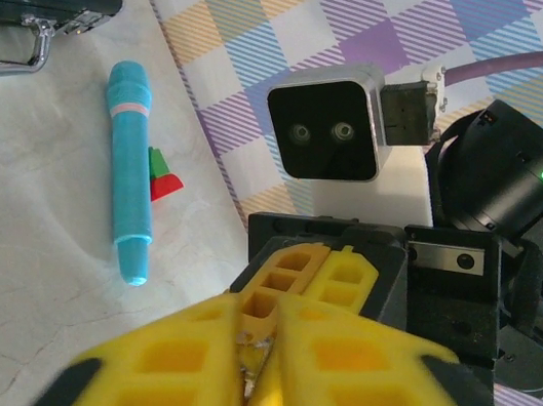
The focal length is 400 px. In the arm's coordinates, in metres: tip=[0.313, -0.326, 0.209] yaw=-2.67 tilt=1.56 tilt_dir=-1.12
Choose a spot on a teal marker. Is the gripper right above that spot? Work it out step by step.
Teal marker: pixel (130, 183)
Spot straight below the gripper: left of the picture
Error right in the picture ≈ 0.042 m
Error up in the picture ≈ 0.249 m
Picture right, in the arm's axes = (cos(yaw), sin(yaw)) = (cos(-2.67), sin(-2.67)) = (-0.891, -0.454)
Picture up, in the arm's axes = (-sin(yaw), cos(yaw)) = (0.454, -0.891)
Move = error right × picture right + error up × picture up = 0.042 × (-0.891, -0.454) + 0.249 × (0.454, -0.891) = (0.076, -0.241) m
Goal = tip + move = (0.313, -0.326) + (0.076, -0.241) = (0.389, -0.567) m
Length of the move = √(0.076² + (-0.241)²) = 0.253 m
Lined up (within 0.02 m)? 0.253 ≥ 0.02, so no
